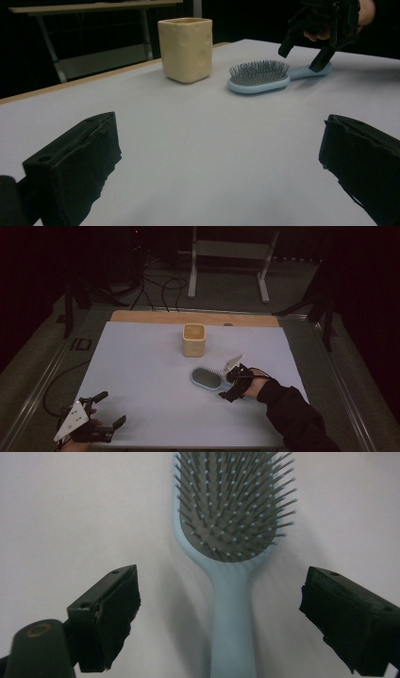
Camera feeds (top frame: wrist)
shallower of the surface at <0, 126> and the surface at <303, 215> - The surface at <303, 215>
estimated depth of the hairbrush at <258, 78> - 0.35 meters
the surface at <272, 199> depth beyond the surface at <79, 142> - 0.11 meters
the surface at <107, 135> distance from lens - 0.08 meters
the surface at <58, 23> distance from lens - 1.47 meters
the surface at <59, 118> camera depth - 0.30 meters
